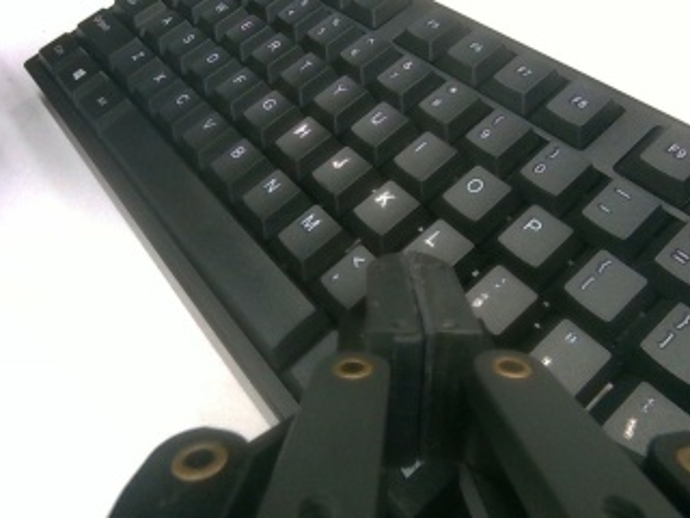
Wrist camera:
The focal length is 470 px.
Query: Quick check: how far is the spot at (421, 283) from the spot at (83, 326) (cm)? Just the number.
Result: 11.9
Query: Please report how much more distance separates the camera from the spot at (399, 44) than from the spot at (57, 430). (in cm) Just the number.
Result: 2.4
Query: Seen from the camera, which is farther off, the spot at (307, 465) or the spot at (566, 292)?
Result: spot at (566, 292)
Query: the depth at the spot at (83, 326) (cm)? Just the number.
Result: 15.1
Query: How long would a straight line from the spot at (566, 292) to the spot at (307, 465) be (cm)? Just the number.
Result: 7.6
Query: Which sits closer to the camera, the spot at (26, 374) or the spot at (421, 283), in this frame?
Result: spot at (421, 283)
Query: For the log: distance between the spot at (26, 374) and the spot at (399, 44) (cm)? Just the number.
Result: 16.0
